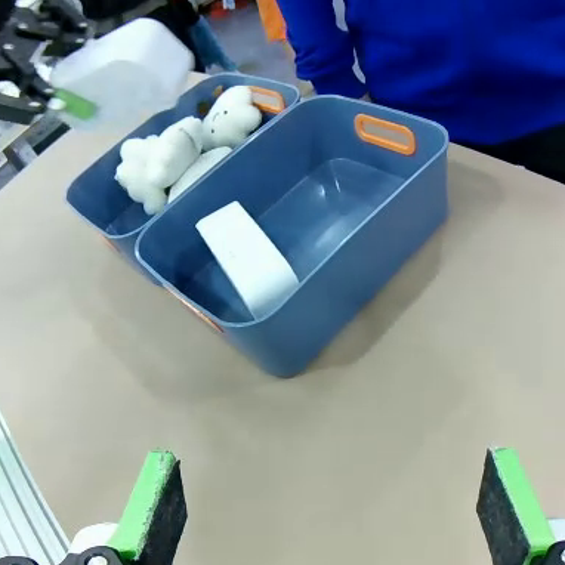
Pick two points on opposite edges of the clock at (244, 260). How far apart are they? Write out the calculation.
Actual size: about 4.9 cm
Opposite edges: (225, 273), (272, 243)
Apparent size = sqrt((272 - 225)^2 + (273 - 243)^2) = 56 px
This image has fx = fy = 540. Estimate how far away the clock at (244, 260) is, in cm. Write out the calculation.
Depth = focal length * actual size / apparent size = 540 * 4.9 / 56 = 47.2 cm
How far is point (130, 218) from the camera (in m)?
0.69
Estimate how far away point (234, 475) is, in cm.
44.1
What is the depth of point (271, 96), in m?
0.64
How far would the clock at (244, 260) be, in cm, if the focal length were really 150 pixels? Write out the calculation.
Depth = focal length * actual size / apparent size = 150 * 4.9 / 56 = 13.1 cm
